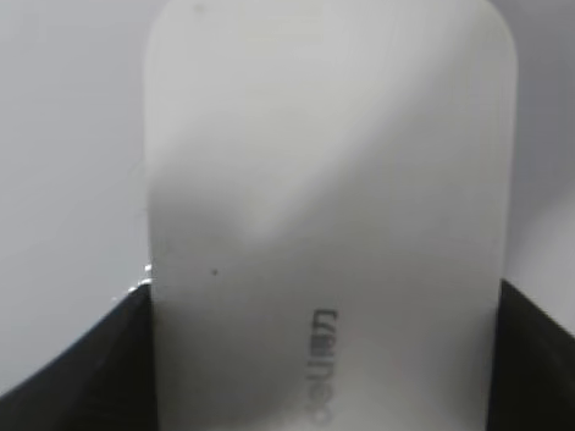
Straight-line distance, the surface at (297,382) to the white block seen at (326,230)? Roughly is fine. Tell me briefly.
About 28 mm, straight-line.
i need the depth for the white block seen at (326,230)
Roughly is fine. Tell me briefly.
103 mm or so.
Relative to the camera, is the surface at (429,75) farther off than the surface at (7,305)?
no
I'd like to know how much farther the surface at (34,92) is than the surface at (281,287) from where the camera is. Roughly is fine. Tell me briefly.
Estimated 81 mm.
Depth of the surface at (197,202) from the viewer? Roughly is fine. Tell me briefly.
104 mm from the camera.
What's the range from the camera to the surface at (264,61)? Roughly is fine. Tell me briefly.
Depth: 99 mm.
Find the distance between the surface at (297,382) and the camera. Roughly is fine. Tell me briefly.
It's about 108 mm away.
